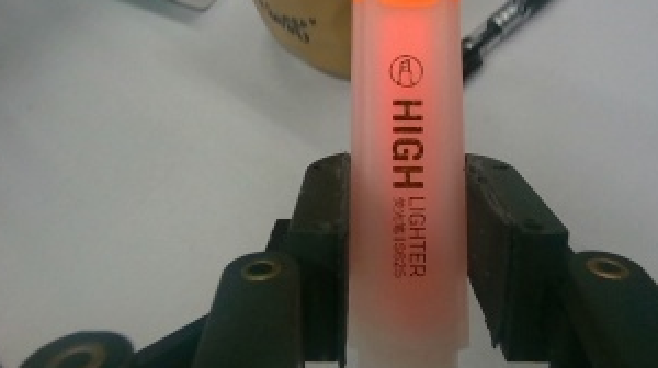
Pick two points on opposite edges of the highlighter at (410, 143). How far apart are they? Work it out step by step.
True span ≈ 2.1 cm
Endpoints: (352, 143), (461, 143)
Apparent span = 461 − 352 = 109 px
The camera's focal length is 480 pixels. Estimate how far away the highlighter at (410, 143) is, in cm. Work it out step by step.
Depth = focal length × true span / apparent span = 480 × 2.1 / 109 = 9.2 cm
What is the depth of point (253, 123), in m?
0.222
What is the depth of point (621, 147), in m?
0.181
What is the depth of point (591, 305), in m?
0.062
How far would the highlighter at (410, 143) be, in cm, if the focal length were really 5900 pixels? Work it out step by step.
Depth = focal length × true span / apparent span = 5900 × 2.1 / 109 = 113.7 cm
